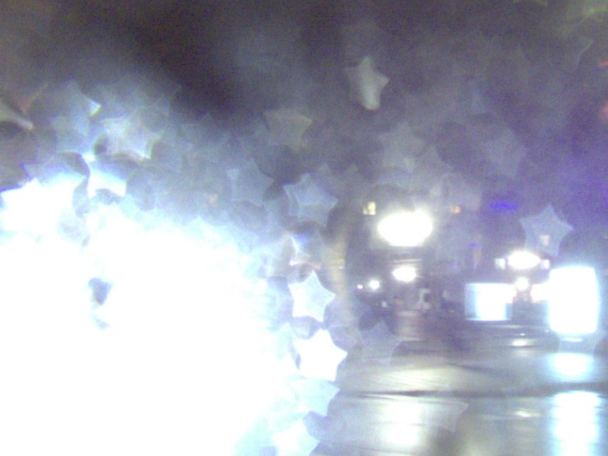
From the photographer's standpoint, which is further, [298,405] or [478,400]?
[298,405]

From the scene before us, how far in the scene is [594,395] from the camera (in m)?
12.1

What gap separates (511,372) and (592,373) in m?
1.69

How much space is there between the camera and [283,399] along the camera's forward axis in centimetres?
1218

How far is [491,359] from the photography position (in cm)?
1751

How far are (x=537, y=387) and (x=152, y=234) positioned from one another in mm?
47379

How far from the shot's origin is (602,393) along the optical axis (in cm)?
1182

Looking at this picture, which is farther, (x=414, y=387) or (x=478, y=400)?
(x=414, y=387)

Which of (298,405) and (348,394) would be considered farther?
(298,405)

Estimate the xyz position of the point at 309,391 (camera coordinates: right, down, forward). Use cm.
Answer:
(13, 318, 1330)

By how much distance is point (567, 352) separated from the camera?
1848cm

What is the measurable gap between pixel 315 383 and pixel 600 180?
51.9 meters

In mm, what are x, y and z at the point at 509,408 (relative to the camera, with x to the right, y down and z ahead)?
(3265, 2767, 10337)

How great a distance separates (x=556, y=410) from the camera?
390 inches

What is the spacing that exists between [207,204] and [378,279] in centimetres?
4355

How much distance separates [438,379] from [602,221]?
60307 millimetres

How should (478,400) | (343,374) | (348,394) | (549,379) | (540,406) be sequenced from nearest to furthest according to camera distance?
(540,406) < (478,400) < (348,394) < (549,379) < (343,374)

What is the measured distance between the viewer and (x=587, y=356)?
692 inches

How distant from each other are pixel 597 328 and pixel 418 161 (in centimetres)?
1223

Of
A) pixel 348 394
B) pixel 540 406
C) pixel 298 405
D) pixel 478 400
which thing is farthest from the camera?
pixel 298 405

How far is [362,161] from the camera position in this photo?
2961cm

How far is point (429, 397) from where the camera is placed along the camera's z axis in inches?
458

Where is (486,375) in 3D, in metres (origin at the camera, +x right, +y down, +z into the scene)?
(3.98, 3.09, 14.21)
